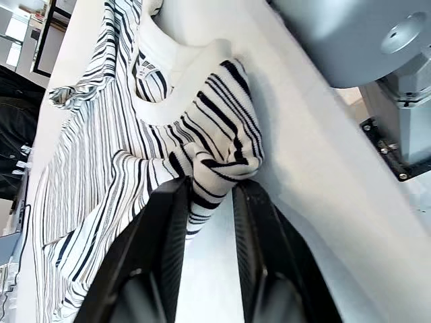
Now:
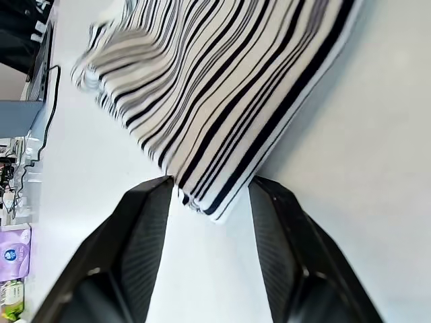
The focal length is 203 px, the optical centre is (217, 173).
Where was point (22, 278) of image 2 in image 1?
out of view
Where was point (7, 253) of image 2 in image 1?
out of view
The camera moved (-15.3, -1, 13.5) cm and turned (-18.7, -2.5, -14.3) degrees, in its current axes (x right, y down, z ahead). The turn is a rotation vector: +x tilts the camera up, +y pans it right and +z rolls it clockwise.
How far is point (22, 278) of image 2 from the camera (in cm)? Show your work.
Match in image 1: out of view, so can't triangulate
Estimated depth ≈ 49.9 cm
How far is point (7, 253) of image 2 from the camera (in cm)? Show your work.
Match in image 1: out of view, so can't triangulate
Estimated depth ≈ 48.3 cm
